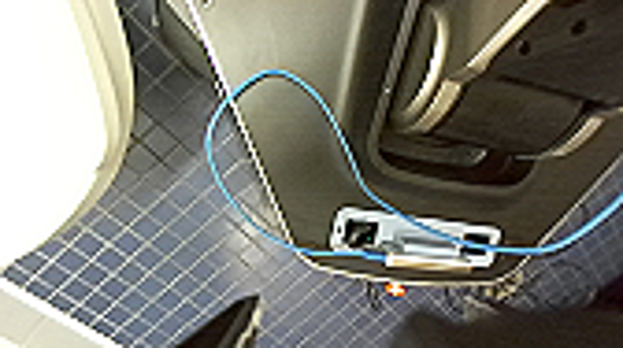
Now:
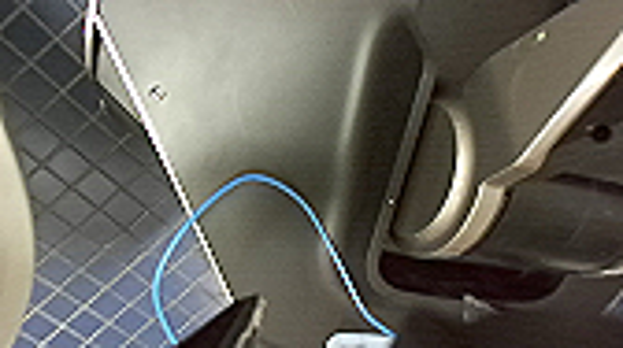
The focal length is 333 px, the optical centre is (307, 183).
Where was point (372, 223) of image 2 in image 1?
[373, 109]
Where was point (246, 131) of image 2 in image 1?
[273, 34]
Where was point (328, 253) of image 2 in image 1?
[337, 138]
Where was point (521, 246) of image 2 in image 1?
[484, 112]
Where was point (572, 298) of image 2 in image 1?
[539, 183]
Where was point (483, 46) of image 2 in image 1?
out of view
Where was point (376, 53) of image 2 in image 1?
out of view
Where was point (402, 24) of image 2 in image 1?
out of view
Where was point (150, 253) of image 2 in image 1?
[184, 181]
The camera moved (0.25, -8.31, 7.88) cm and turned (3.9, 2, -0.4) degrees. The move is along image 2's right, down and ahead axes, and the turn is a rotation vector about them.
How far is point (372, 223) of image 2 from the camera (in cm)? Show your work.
In image 1: (373, 109)
Lens distortion: small
With the camera's turn undone = (373, 109) rotated by (-3.9, -2, 0.4) degrees = (361, 133)
Shift in y = 133 - 223 = -90 px
Pixels from centre = 133 - 183 = -50 px
Depth = (focal length * move down - pixels from centre * move ahead) / shift = (333 * (-8.31) - (-50) * 7.88) / (-90) = (-2767.23 - (-394)) / (-90) = -2373.23 / (-90) = 26.4 cm
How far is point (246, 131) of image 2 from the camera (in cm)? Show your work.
In image 1: (273, 34)
Lens distortion: small
With the camera's turn undone = (273, 34) rotated by (-3.9, -2, 0.4) degrees = (263, 60)
Shift in y = 60 - 131 = -71 px
Pixels from centre = 60 - 183 = -123 px
Depth = (focal length * move down - pixels from centre * move ahead) / shift = (333 * (-8.31) - (-123) * 7.88) / (-71) = (-2767.23 - (-969.24)) / (-71) = -1797.99 / (-71) = 25.3 cm
